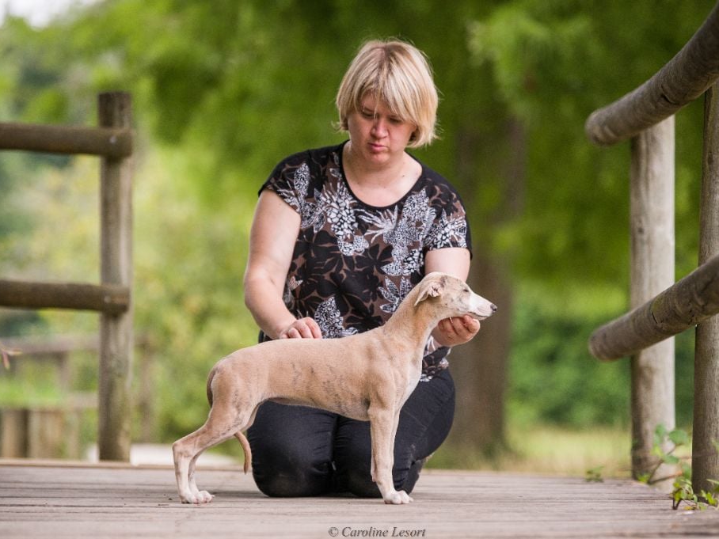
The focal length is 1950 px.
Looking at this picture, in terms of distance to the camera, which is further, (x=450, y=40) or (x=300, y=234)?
(x=450, y=40)

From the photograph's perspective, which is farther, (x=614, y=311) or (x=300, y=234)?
(x=614, y=311)

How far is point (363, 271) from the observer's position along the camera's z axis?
780 cm

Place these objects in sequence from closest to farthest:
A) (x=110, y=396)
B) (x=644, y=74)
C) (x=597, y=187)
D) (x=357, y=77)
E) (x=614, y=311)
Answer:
1. (x=357, y=77)
2. (x=110, y=396)
3. (x=644, y=74)
4. (x=597, y=187)
5. (x=614, y=311)

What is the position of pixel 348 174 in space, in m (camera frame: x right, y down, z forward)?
(-0.04, -0.39, 8.05)

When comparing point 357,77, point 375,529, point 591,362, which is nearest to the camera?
point 375,529

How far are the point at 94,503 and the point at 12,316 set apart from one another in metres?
42.6

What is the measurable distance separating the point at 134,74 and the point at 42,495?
1385cm

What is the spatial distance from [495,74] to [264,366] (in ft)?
34.2

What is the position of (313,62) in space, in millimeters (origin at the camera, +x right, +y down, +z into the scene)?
(-446, -2033, 19099)

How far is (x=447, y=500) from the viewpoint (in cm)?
680

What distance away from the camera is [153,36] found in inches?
791

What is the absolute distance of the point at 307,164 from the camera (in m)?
8.10

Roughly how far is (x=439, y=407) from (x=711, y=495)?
1872mm

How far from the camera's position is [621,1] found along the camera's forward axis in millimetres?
15169

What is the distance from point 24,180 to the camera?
5174 centimetres

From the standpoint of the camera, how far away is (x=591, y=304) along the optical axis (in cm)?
2288

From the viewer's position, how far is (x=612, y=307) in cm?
2397

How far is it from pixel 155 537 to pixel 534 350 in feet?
93.4

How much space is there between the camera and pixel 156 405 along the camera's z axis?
2961cm

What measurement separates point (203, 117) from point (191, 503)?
14278 millimetres

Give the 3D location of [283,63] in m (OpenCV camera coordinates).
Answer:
(-0.75, -2.04, 19.32)

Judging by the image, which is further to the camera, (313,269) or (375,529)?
(313,269)
